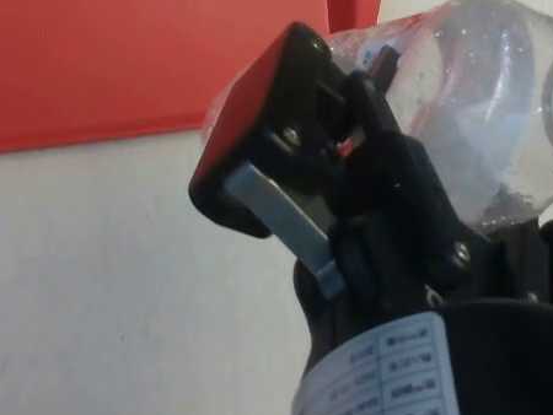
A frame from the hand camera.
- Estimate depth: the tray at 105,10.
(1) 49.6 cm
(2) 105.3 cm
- (1) 49.6 cm
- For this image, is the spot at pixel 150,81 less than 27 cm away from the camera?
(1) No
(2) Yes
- (1) No
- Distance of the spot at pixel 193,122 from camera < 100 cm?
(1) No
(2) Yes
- (2) Yes
